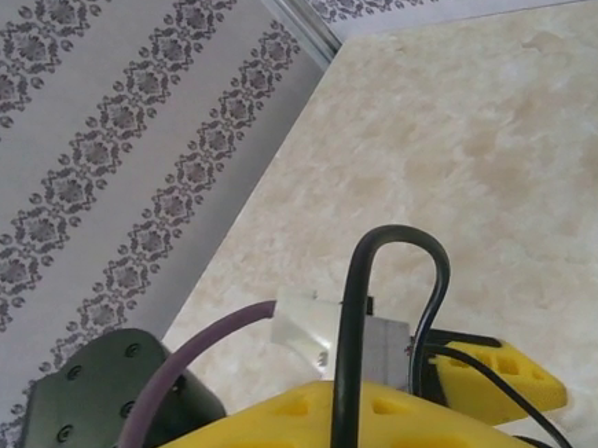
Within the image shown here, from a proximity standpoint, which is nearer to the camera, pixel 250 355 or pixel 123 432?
pixel 123 432

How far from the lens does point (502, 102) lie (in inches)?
22.47

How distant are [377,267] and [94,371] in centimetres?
37.8

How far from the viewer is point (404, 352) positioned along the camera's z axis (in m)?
0.20

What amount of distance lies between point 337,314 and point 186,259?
64.5 cm

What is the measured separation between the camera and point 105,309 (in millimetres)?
762

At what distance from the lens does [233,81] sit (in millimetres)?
826

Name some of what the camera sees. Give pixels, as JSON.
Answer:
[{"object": "black cable", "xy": [355, 323]}]

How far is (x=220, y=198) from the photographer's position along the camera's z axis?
2.770ft

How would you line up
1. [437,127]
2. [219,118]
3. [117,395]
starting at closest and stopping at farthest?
[117,395]
[437,127]
[219,118]

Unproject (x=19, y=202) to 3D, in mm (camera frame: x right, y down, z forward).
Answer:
(-341, -27, 678)

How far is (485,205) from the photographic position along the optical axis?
0.52 metres

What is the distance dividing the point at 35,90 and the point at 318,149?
0.36m

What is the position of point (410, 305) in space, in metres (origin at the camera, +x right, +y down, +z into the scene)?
(0.106, 0.078, 0.514)

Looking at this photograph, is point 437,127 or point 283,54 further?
point 283,54

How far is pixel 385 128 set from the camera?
68.4 centimetres

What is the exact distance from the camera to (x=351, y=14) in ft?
2.66

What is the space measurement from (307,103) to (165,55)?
0.22 meters
